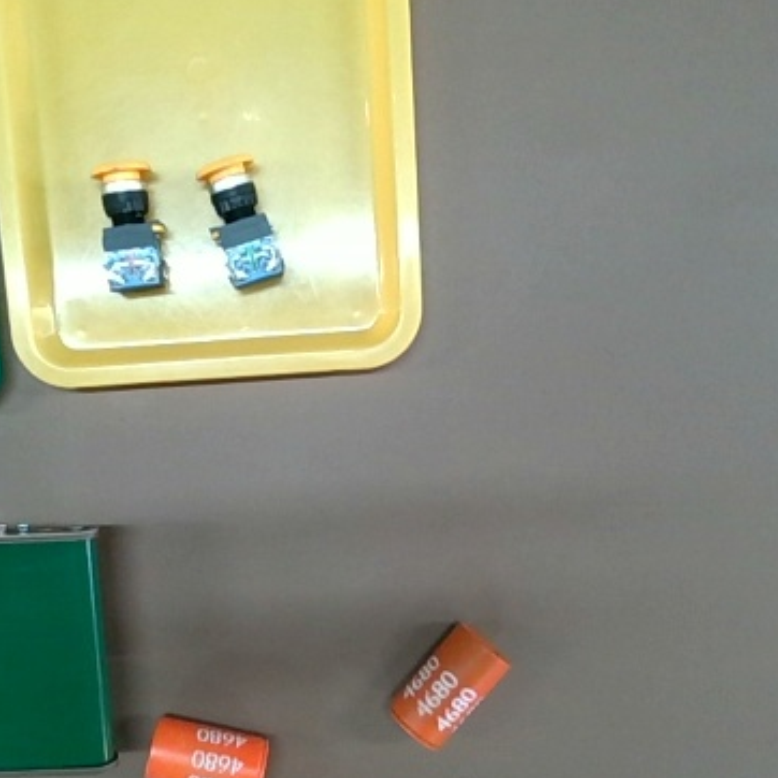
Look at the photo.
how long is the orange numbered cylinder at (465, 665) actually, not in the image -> 8.1 centimetres
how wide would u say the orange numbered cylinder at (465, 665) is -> 4.5 centimetres
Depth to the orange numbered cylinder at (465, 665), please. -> 56.1 centimetres
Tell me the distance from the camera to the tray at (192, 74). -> 53.4 centimetres
